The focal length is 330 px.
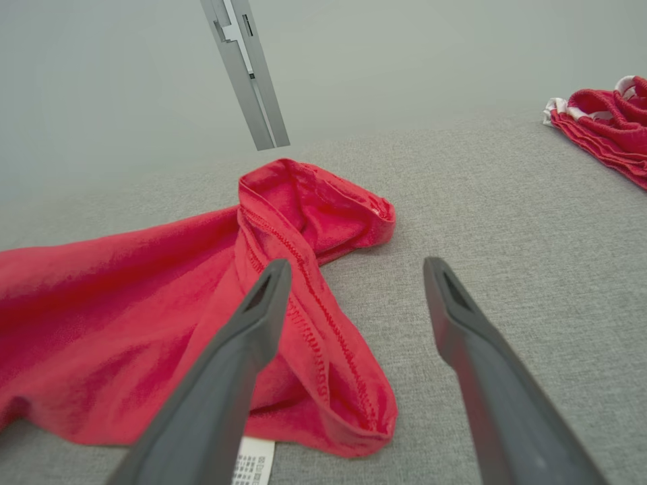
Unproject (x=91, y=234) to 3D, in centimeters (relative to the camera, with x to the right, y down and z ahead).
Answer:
(-22.4, -0.8, 33.0)

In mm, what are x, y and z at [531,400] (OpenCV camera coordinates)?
(40, 30, 60)

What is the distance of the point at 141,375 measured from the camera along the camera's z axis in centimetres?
17.7

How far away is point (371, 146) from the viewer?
14.23 inches

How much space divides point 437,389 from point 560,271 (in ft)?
0.337

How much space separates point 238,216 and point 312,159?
6.93 inches

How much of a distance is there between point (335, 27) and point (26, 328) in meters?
0.623

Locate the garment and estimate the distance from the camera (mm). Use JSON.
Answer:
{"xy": [115, 303], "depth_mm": 215}

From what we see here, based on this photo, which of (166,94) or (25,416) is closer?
(25,416)

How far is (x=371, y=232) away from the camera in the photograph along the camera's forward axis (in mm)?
212

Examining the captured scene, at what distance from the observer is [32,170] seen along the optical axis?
0.806 metres

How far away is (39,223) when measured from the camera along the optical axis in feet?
1.275

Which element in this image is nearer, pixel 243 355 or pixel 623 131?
pixel 243 355

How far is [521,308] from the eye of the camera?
0.561 ft

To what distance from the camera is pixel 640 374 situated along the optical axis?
13.6 centimetres

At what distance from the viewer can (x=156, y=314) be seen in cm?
21.0

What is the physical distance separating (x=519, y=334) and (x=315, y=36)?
0.625 metres
